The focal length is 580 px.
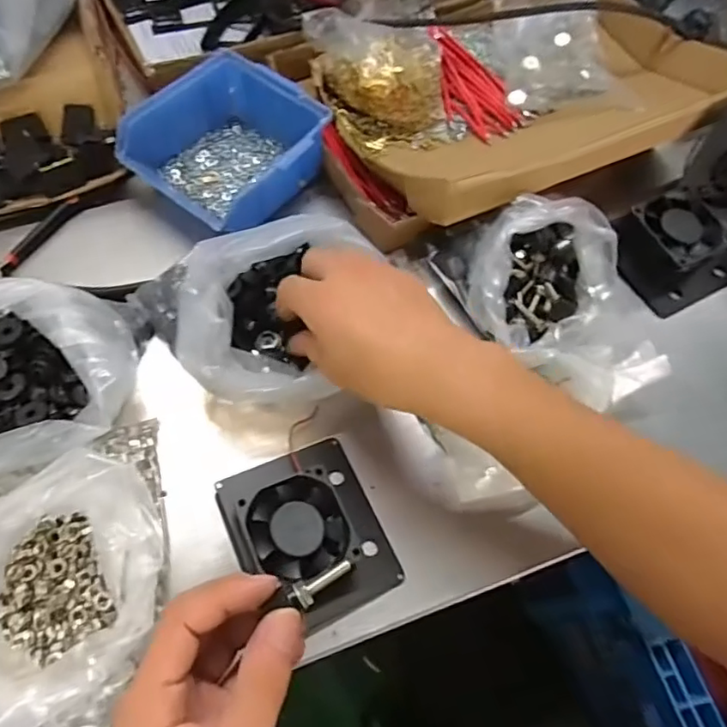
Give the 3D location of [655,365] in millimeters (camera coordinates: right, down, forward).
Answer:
(183, 0, 399)

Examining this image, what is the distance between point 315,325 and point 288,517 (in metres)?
0.11

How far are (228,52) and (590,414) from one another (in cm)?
39.8

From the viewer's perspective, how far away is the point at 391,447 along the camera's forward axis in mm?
403

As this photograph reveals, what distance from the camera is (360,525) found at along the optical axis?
37.4 cm

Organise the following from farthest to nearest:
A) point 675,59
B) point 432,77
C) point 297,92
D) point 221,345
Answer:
point 675,59
point 432,77
point 297,92
point 221,345

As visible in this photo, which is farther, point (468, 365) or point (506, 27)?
point (506, 27)

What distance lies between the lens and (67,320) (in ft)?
1.13

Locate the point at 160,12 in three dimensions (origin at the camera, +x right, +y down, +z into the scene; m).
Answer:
(-0.216, -0.374, 0.572)

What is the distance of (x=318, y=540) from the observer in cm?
33.6

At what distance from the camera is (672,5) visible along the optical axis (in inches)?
26.36

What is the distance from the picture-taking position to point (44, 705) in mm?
264

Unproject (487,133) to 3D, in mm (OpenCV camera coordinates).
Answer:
(107, -204, 519)

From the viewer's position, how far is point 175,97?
449mm

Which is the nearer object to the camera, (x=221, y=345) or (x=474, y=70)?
(x=221, y=345)

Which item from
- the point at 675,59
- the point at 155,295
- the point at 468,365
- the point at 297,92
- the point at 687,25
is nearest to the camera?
the point at 468,365

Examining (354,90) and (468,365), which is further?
(354,90)

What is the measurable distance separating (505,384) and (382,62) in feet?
1.04

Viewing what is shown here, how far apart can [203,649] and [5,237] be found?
37.1cm

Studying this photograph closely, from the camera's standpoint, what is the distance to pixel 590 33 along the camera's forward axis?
57.9cm

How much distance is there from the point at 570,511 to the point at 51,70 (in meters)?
0.50

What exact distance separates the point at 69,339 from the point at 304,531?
0.18 m

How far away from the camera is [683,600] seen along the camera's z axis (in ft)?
1.02
